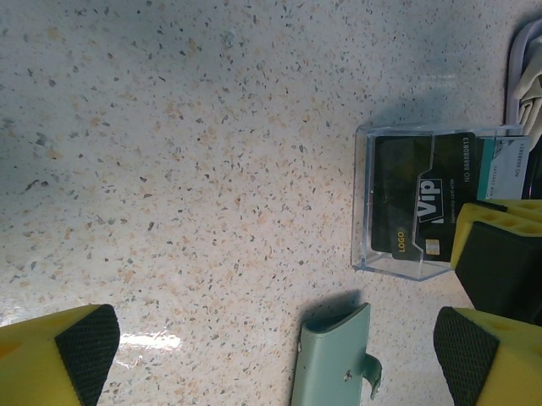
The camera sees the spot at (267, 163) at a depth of 185 millimeters.
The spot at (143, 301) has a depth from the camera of 155 millimeters.
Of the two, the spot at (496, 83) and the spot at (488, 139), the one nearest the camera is the spot at (488, 139).
